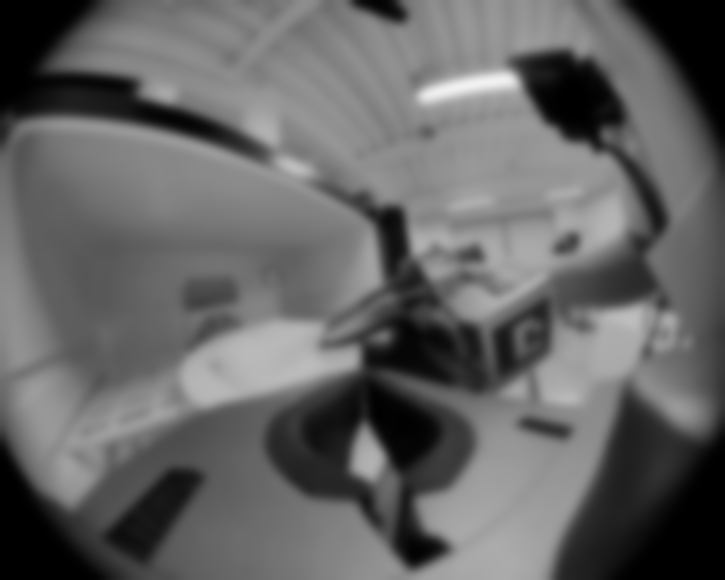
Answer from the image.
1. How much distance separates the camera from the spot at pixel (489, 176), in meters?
Somewhere near 3.58 metres.
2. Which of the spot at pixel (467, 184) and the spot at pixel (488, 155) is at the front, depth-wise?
The spot at pixel (488, 155) is the nearer one.
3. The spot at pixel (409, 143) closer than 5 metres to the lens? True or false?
True.
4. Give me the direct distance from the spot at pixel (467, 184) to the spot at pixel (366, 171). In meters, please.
3.23 metres
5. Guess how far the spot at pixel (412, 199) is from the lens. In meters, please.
4.93 metres.
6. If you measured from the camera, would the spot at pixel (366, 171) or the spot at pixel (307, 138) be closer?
The spot at pixel (307, 138), by the look of it.
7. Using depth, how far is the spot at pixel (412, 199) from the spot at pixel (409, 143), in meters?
About 2.70 metres apart.
